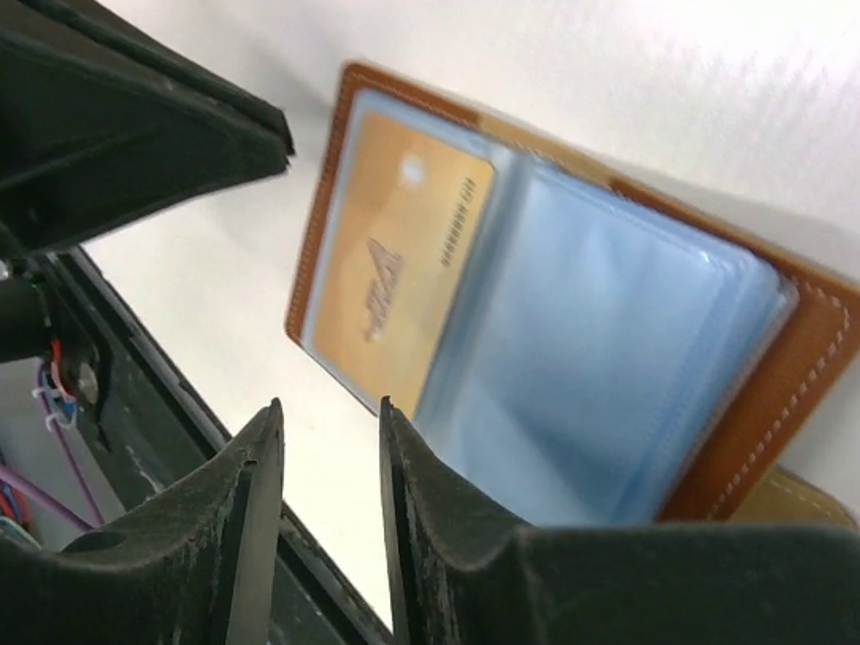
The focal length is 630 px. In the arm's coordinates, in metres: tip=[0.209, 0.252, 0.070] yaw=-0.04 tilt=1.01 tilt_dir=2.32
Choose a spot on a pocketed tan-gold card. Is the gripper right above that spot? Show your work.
Pocketed tan-gold card: at (413, 200)
Going straight down, the gripper lands at: (460, 380)
Offset right in the image: about -0.018 m
Offset up in the image: about 0.050 m
Image right, in the arm's axes = (cos(yaw), sin(yaw)) = (cos(-0.04), sin(-0.04)) = (0.999, -0.040)
Image up, in the arm's axes = (-sin(yaw), cos(yaw)) = (0.040, 0.999)
Move = offset right * image right + offset up * image up = -0.018 * (0.999, -0.040) + 0.050 * (0.040, 0.999) = (-0.016, 0.051) m
Goal = tip + move = (0.209, 0.252) + (-0.016, 0.051) = (0.193, 0.303) m
Length of the move = sqrt((-0.016)^2 + 0.051^2) = 0.053 m
Lined up (within 0.02 m)? 0.053 >= 0.02, so no
